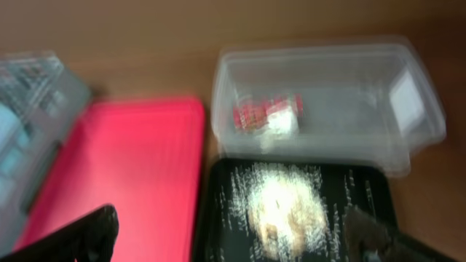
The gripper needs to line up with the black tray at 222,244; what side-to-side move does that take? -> Left 14 mm.
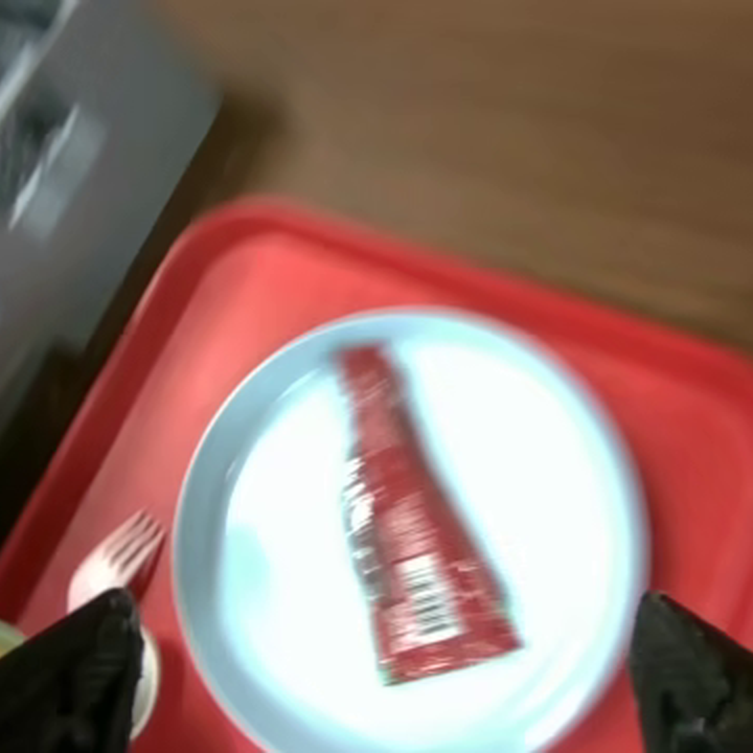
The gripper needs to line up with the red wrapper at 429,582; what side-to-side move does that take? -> Right 17 mm.
